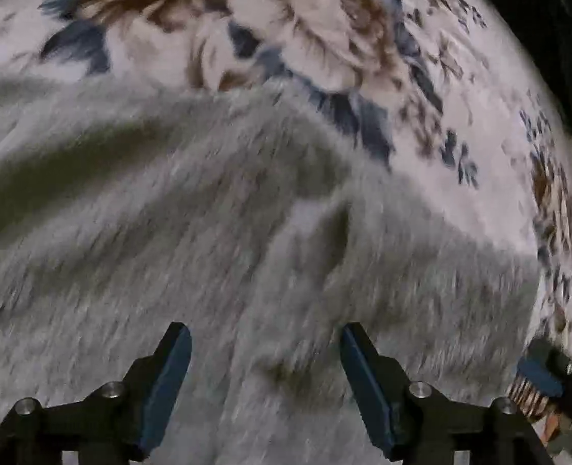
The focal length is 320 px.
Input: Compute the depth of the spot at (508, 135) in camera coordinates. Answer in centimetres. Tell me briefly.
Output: The distance from the camera to the spot at (508, 135) is 35.6 cm.
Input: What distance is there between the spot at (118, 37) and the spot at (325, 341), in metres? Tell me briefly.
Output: The spot at (118, 37) and the spot at (325, 341) sit about 0.255 m from each other.
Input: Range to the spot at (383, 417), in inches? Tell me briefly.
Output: The distance between the lens and the spot at (383, 417) is 2.8 in.
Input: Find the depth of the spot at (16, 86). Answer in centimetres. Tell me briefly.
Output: Looking through the camera, the spot at (16, 86) is about 13.8 cm away.
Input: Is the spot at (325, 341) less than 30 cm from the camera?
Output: Yes
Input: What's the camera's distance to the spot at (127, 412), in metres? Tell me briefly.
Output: The distance between the lens and the spot at (127, 412) is 0.065 m.
